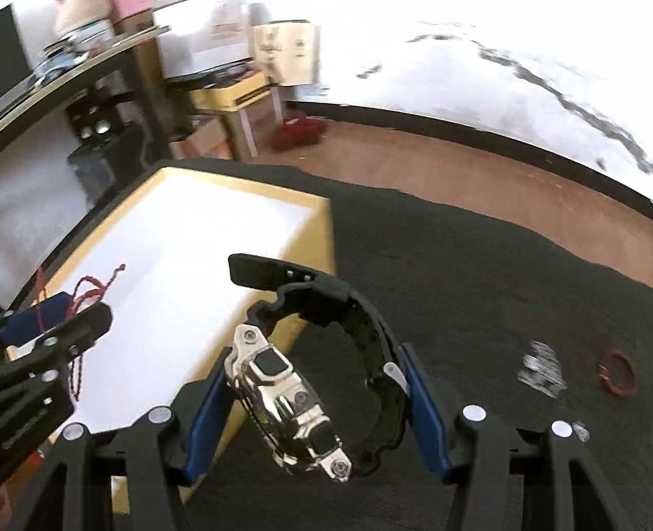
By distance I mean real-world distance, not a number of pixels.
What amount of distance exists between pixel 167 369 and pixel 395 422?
293 mm

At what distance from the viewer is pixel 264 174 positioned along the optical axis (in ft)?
1.725

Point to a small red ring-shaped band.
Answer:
(617, 372)

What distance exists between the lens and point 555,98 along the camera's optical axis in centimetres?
97.1

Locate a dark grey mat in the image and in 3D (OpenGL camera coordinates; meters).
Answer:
(495, 298), at (0.194, -0.036, -0.323)

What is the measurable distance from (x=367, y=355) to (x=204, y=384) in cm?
5.7

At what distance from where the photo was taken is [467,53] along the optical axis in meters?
1.050

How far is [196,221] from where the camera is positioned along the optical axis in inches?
16.85

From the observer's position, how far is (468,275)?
348 mm

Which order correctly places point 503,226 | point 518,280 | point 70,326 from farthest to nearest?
point 503,226, point 518,280, point 70,326

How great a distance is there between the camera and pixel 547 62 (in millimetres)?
878

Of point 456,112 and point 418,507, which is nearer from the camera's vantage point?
point 418,507

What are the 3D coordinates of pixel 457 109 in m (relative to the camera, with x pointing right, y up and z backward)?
(0.627, 0.747, -1.279)

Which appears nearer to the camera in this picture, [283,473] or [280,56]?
[283,473]

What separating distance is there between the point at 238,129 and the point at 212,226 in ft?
3.440

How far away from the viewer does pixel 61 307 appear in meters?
0.147

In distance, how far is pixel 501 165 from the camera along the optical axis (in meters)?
1.269

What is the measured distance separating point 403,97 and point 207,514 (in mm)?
1645

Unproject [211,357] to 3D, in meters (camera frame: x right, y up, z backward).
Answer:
(-0.077, -0.061, -0.194)
